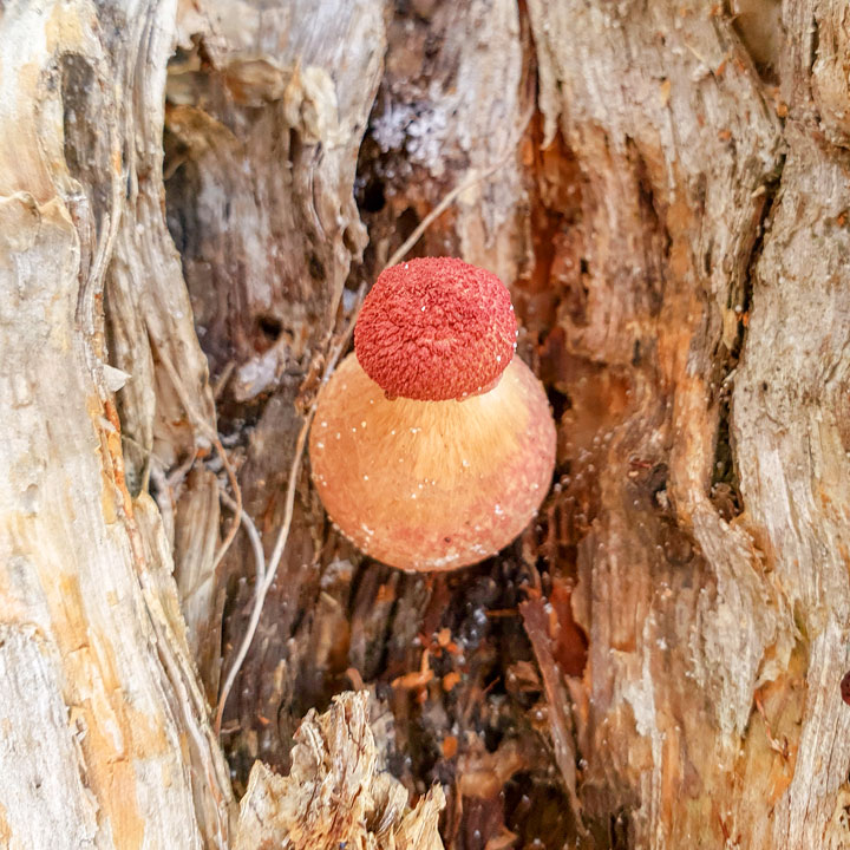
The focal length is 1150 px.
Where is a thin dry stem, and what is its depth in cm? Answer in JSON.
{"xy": [312, 411], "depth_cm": 19.4}
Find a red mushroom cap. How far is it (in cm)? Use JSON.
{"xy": [436, 329], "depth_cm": 14.9}
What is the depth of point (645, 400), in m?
0.187
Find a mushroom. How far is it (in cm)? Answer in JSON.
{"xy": [432, 423], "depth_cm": 16.6}
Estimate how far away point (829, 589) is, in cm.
15.7
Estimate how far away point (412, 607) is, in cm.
19.5
